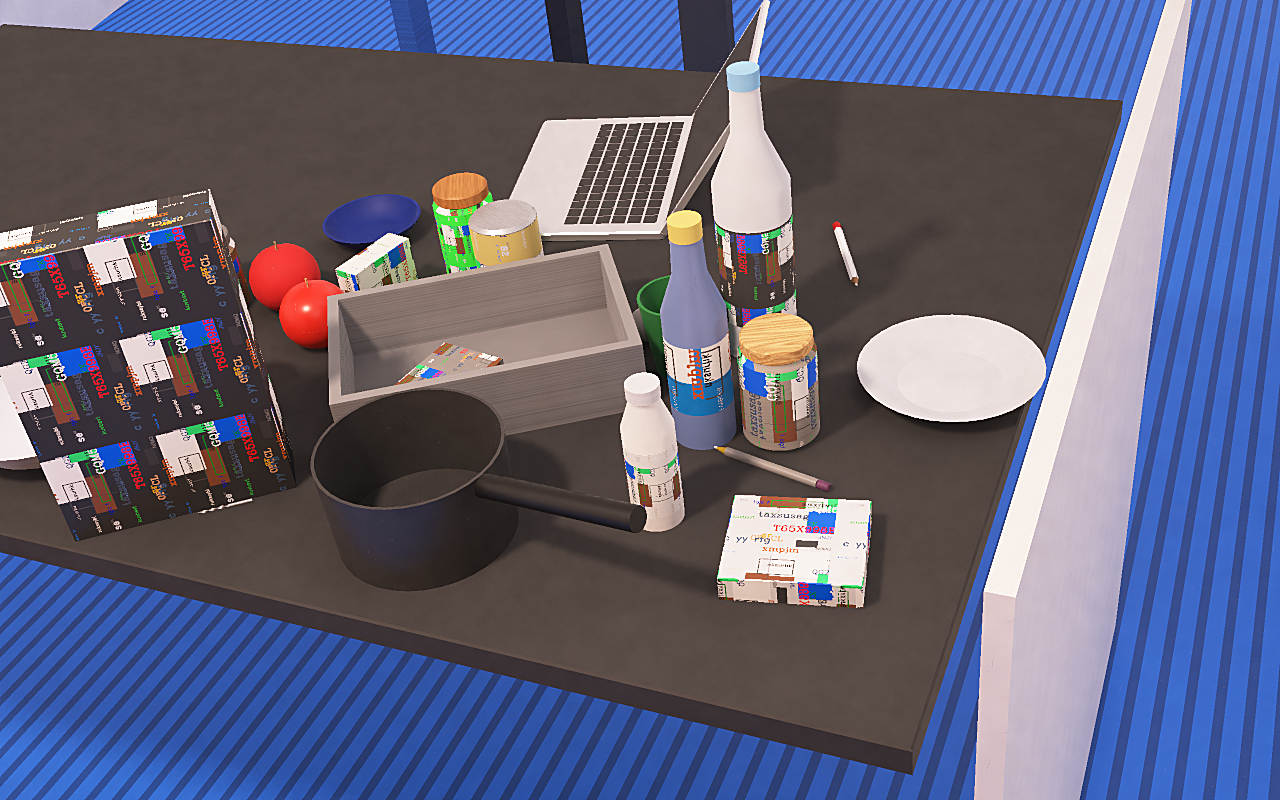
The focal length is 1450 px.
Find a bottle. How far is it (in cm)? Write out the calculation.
Location: (651, 453)
Opposite edges: (624, 455), (677, 449)
Span in the image = sqrt((677 - 624)**2 + (455 - 449)**2) = 53 px
True span ~ 4.5 cm
Distance = focal length * true span / span in the image = 1450 * 4.5 / 53 = 123.1 cm
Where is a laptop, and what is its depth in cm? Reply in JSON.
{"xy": [628, 163], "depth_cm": 182.7}
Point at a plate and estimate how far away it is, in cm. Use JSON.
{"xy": [951, 368], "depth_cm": 141.8}
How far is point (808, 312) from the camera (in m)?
1.532
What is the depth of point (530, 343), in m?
1.535
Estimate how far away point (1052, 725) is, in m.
1.384
